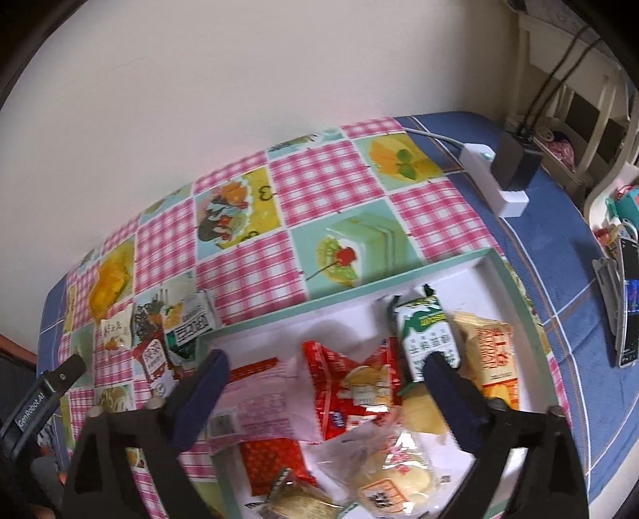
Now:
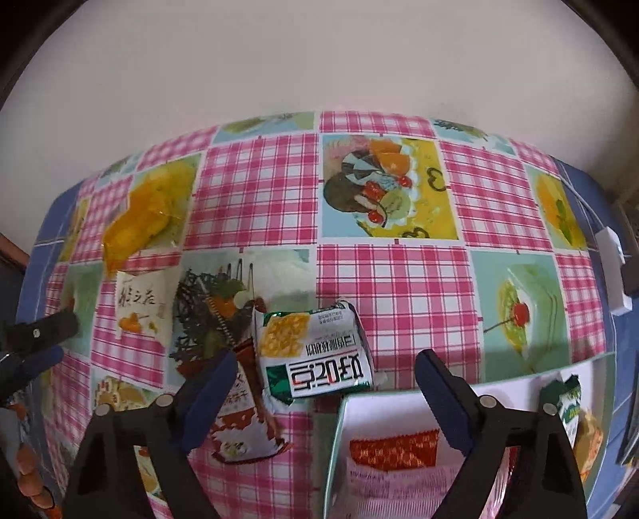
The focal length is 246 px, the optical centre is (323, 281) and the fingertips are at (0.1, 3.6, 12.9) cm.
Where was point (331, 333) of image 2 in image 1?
[192, 306]
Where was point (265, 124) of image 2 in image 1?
[166, 202]
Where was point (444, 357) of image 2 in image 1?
[273, 307]
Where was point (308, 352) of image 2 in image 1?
[183, 320]
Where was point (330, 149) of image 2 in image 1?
[199, 205]
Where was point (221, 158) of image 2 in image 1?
[145, 233]
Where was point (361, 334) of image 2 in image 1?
[211, 304]
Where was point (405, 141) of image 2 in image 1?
[244, 177]
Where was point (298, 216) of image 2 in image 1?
[186, 253]
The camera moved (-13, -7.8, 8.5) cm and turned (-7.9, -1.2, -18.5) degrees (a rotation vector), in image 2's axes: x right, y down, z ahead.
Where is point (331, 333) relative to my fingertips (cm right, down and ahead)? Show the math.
Same point in image 1: (192, 306)
Lens distortion: too large to triangulate
Estimated depth ≈ 14.1 cm
Right of the camera = (x − centre x) × depth ÷ focal length = (331 − 323) × 14.1 ÷ 246 = 0.5 cm
Down from the camera = (y − centre y) × depth ÷ focal length = (333 − 281) × 14.1 ÷ 246 = 3.0 cm
Offset = (right, down, depth) − fingertips = (0.5, 3.0, 14.1) − (0.1, 3.6, 12.9) = (0.4, -0.6, 1.2) cm
Between the fingers? maybe
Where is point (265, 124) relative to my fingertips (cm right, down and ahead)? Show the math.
Same point in image 1: (166, 202)
Lens distortion: too large to triangulate
Estimated depth ≈ 23.1 cm
Right of the camera ≈ -6.5 cm
Down from the camera ≈ -17.6 cm
Offset = (right, down, depth) − fingertips = (-6.5, -17.6, 23.1) − (0.1, 3.6, 12.9) = (-6.6, -21.2, 10.2) cm
Between the fingers? no
